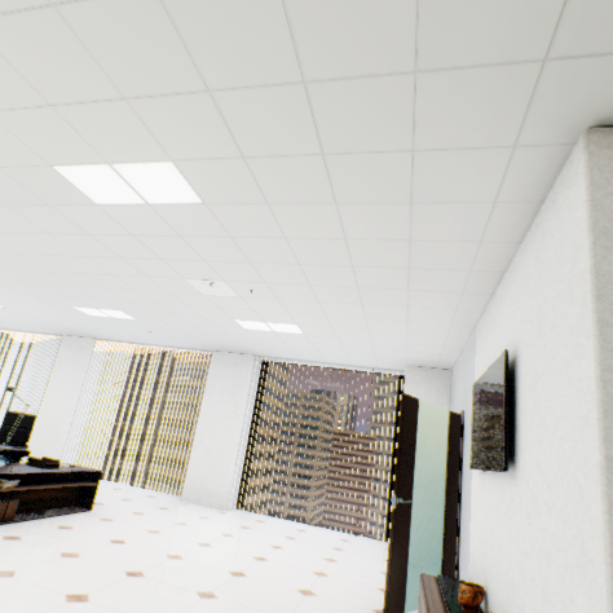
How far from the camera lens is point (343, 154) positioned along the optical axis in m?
2.42

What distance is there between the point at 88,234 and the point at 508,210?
3.64 meters

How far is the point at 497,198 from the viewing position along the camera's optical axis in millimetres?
2608

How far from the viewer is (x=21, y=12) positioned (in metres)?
1.82

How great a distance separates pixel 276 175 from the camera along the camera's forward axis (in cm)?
268

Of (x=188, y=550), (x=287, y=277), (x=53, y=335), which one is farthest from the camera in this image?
(x=53, y=335)

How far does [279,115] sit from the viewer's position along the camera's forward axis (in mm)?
2199

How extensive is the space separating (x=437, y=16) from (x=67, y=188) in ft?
9.33

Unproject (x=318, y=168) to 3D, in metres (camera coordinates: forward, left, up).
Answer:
(2.57, -0.07, 0.84)

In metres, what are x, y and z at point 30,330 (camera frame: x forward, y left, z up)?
(9.83, 6.77, -0.59)

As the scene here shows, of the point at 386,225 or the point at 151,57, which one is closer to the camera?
the point at 151,57

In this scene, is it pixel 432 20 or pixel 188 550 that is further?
pixel 188 550

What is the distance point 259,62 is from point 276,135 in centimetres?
45

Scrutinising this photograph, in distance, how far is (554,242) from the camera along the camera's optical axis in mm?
2324

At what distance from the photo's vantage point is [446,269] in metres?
3.61

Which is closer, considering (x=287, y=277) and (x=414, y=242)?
(x=414, y=242)

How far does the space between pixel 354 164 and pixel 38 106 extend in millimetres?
1872

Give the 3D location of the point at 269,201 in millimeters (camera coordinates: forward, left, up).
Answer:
(2978, 270, 750)

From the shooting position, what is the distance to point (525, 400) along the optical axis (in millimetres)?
2605

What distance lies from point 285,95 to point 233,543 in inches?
213

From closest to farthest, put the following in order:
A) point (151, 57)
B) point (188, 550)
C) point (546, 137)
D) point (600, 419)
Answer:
1. point (600, 419)
2. point (151, 57)
3. point (546, 137)
4. point (188, 550)

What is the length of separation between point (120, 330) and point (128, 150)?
6286 millimetres

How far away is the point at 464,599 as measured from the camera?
10.4 feet
